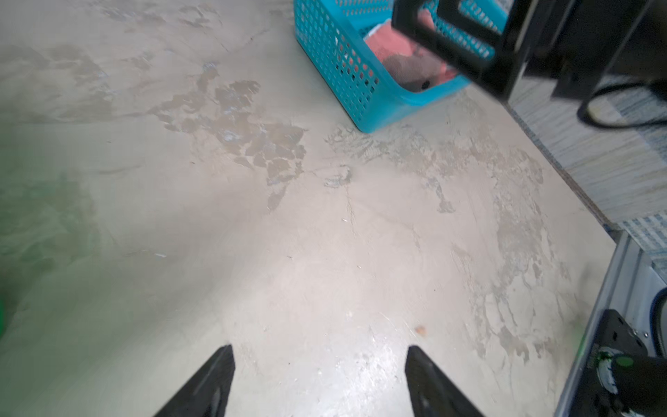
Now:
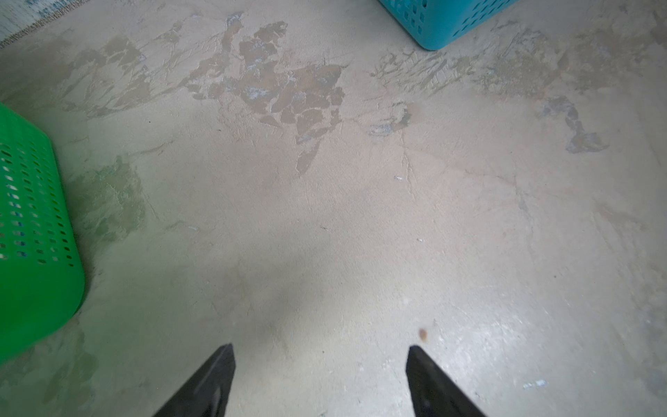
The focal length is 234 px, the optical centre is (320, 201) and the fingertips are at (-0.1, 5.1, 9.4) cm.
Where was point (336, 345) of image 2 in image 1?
[300, 355]
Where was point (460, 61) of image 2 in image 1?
[381, 144]
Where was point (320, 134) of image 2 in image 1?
[287, 179]
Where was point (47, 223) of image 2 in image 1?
out of view
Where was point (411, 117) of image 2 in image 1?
[352, 177]
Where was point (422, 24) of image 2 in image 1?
[362, 114]
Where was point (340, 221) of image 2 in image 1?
[302, 252]
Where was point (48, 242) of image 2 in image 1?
out of view
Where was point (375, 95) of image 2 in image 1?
[328, 156]
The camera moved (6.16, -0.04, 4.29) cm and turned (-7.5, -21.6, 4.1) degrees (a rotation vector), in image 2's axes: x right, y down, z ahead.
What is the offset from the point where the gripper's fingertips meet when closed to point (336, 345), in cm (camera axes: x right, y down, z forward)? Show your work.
In image 1: (300, 355)
Lens distortion: small
Without the rotation = (300, 355) rotated by (7.5, 21.6, -4.1) degrees = (398, 318)
Disparity in x = 398 − 336 = 62 px
Pixels from centre = 398 − 320 = 78 px
Depth = (focal length × move right − pixels from centre × move ahead) / disparity = (234 × 6.16 − 78 × 4.29) / 62 = (1441.44 − 334.62) / 62 = 1106.82 / 62 = 17.9 cm
Right of the camera ≈ 1.2 cm
Down from the camera ≈ 10.3 cm
Offset = (right, down, depth) − fingertips = (1.2, 10.3, 17.9) − (-0.1, 5.1, 9.4) = (1.3, 5.2, 8.5) cm
Between the fingers? no
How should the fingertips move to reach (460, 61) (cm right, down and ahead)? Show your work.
In image 1: (381, 144)
Lens distortion: small
Without the rotation = (381, 144) rotated by (7.5, 21.6, -4.1) degrees = (491, 85)
Disparity in x = 491 − 460 = 31 px
Pixels from centre = 491 − 320 = 171 px
Depth = (focal length × move right − pixels from centre × move ahead) / disparity = (234 × 6.16 − 171 × 4.29) / 31 = (1441.44 − 733.59) / 31 = 707.85 / 31 = 22.8 cm
Right of the camera ≈ 13.8 cm
Down from the camera ≈ -12.8 cm
Offset = (right, down, depth) − fingertips = (13.8, -12.8, 22.8) − (-0.1, 5.1, 9.4) = (13.9, -17.9, 13.4) cm
Between the fingers? no
